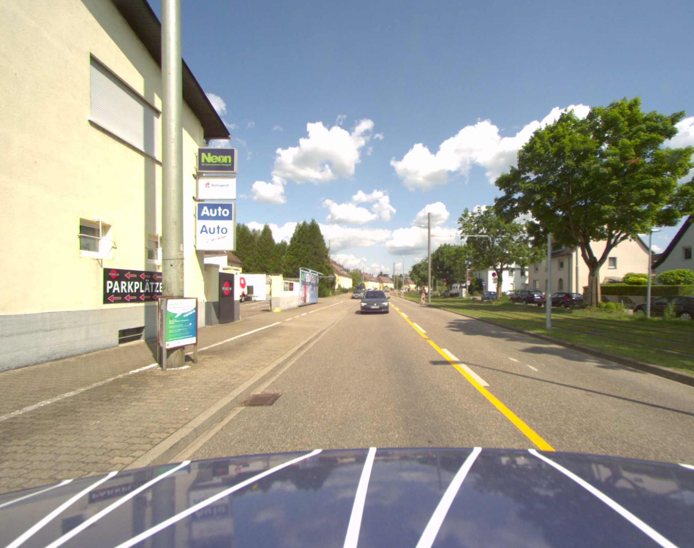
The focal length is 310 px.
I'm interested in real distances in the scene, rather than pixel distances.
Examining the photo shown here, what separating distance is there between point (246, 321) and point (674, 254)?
3869cm

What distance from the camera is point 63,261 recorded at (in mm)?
6587

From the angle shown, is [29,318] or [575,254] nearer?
[29,318]

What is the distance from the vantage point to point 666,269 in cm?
2811

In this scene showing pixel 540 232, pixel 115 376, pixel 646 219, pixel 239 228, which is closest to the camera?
pixel 115 376

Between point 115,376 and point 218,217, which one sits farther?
point 218,217

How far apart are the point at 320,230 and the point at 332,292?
11937 mm

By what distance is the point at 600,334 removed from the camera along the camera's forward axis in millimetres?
10483

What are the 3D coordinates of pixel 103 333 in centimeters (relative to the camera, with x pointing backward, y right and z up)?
(-733, -533, -136)

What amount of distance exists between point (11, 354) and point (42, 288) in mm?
1205

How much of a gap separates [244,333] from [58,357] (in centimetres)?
507

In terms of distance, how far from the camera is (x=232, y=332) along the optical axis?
11105mm

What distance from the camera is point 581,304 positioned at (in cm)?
2147

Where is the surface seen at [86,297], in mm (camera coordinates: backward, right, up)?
(-7015, -5400, -532)

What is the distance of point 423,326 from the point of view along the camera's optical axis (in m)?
12.8

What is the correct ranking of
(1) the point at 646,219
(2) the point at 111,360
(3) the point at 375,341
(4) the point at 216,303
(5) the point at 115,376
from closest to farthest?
(5) the point at 115,376
(2) the point at 111,360
(3) the point at 375,341
(4) the point at 216,303
(1) the point at 646,219

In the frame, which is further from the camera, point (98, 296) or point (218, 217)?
point (218, 217)

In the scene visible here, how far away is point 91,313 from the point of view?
7.13m

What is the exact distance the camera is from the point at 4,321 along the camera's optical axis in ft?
18.3

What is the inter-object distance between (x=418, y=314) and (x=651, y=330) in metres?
10.7

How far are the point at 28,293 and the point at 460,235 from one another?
110 ft

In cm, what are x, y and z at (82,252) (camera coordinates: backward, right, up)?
(-725, -561, 43)

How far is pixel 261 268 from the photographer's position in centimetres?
6672
